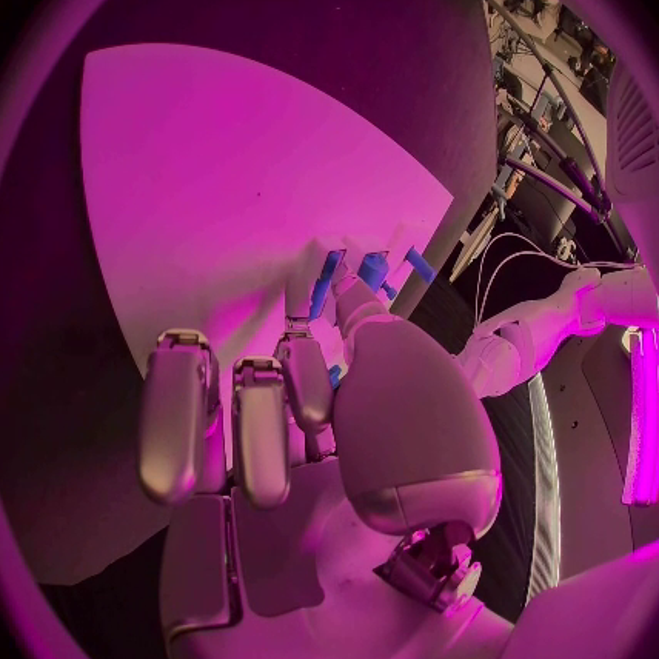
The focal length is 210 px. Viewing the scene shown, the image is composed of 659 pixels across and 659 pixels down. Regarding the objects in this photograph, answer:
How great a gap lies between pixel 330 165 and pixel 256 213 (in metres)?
0.045

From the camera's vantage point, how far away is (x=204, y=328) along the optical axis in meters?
0.101

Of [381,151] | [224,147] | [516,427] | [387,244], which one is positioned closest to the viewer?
[224,147]

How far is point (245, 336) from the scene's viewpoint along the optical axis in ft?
0.442

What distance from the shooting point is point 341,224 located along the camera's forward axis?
0.135 m

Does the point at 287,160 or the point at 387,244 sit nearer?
the point at 287,160

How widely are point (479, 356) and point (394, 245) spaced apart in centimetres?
21.4

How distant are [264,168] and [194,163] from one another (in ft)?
0.096

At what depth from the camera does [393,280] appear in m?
0.280

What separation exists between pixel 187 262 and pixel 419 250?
313 millimetres

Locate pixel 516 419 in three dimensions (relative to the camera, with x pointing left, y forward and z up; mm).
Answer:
(-2030, 1595, -770)

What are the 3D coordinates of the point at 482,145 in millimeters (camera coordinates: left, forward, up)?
(-248, 231, 246)

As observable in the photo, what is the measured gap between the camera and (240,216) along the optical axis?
82 mm

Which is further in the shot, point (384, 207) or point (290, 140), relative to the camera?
point (384, 207)

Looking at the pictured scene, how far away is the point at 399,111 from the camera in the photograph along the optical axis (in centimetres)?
10.2

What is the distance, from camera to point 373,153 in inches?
4.38

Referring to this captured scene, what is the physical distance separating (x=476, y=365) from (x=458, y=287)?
2.396 meters

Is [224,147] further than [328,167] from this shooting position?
No

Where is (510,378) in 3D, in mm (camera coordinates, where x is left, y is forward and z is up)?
(-296, 256, -62)

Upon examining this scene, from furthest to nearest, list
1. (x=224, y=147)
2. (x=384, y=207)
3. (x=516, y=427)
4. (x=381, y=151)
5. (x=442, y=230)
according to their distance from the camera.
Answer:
(x=516, y=427) > (x=442, y=230) > (x=384, y=207) > (x=381, y=151) > (x=224, y=147)

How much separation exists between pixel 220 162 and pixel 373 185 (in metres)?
0.105

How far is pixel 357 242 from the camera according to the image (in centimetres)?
14.7

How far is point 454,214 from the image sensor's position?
0.349 m
